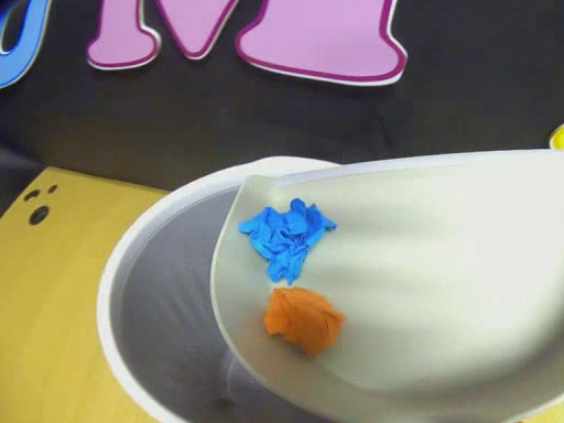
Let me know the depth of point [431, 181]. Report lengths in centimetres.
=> That's 17.0 centimetres.
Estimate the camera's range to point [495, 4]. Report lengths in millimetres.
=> Approximately 162 millimetres.
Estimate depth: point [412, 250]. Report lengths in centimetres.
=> The depth is 16.5 centimetres.
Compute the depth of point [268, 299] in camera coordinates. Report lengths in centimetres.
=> About 18.6 centimetres.
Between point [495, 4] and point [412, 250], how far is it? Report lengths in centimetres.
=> Close to 18.7 centimetres.
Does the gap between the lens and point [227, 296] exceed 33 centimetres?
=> No
